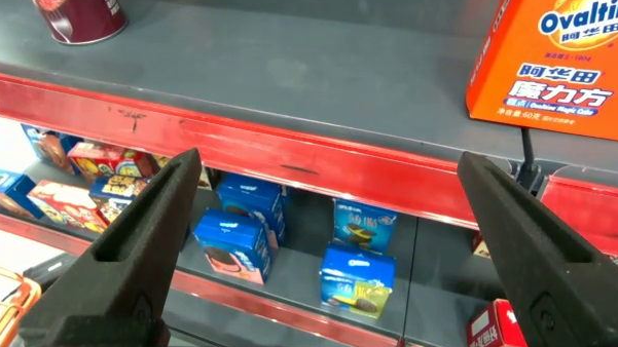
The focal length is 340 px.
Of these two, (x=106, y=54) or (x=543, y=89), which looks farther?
(x=106, y=54)

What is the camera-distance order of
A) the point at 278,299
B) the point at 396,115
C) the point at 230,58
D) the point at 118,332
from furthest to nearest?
the point at 278,299 > the point at 230,58 > the point at 396,115 > the point at 118,332

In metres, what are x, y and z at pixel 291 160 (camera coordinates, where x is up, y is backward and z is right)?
(0.009, -0.226, -0.012)

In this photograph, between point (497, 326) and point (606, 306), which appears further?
point (497, 326)

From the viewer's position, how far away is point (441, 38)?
269 mm

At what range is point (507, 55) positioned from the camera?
0.559ft

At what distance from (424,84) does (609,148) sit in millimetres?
110

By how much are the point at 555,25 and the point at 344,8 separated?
0.20 metres

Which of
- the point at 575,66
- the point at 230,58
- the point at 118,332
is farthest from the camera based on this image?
the point at 230,58

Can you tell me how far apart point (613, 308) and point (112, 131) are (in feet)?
0.99

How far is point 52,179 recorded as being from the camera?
2.347 feet

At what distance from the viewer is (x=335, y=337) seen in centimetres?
55.3

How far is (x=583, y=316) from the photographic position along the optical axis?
0.07 metres

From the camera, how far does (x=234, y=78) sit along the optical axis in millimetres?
254

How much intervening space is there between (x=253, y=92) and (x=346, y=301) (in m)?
0.37

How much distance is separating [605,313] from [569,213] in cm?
14.3

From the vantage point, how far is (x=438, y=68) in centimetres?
24.5

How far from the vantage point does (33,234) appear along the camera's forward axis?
2.342 ft

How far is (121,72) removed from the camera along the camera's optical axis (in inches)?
10.60

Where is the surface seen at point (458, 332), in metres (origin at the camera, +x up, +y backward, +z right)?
(-0.247, -0.523, 0.232)

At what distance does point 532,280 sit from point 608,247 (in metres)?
0.15

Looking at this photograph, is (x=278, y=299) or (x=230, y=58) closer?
(x=230, y=58)

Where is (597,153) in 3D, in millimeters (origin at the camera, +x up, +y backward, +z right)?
(11, -181, 157)
